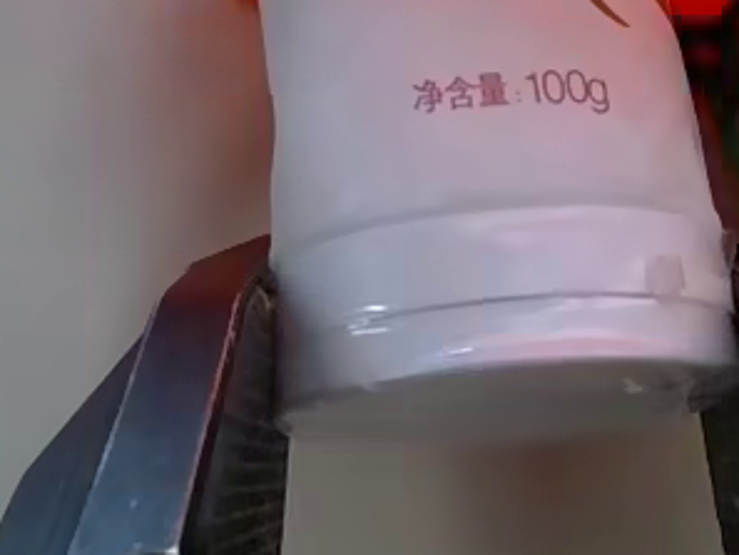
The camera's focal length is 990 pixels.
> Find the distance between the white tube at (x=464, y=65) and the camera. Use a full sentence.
Looking through the camera, the white tube at (x=464, y=65) is about 0.082 meters away.
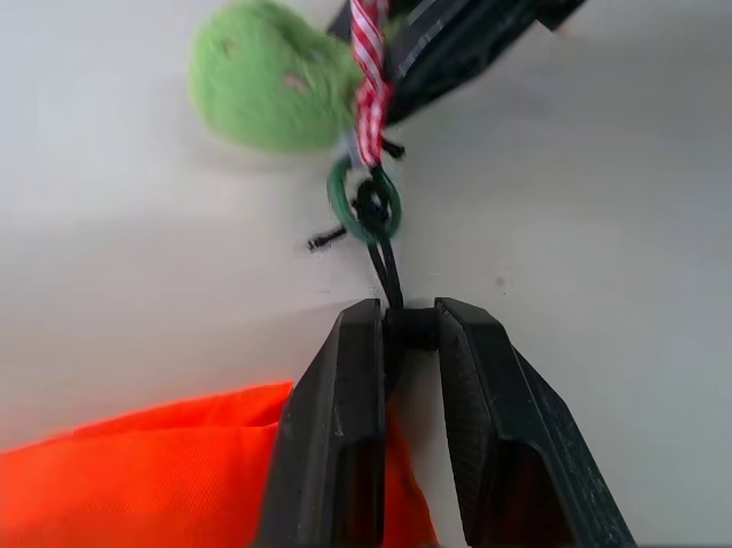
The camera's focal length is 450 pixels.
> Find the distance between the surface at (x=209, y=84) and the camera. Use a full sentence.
Looking through the camera, the surface at (x=209, y=84) is about 0.093 meters away.
